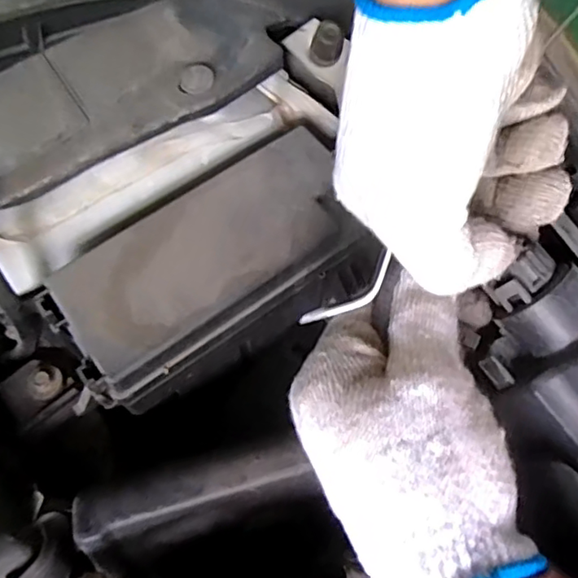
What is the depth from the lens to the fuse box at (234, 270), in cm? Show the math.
Opposite edges: (83, 381), (365, 228)
Real size across the view ~ 19.5 cm
Size in pixels = sqrt((365 - 83)**2 + (381 - 228)**2) = 321 px
Focal length ~ 590 px
Depth = focal length * real size / size in pixels = 590 * 19.5 / 321 = 35.8 cm
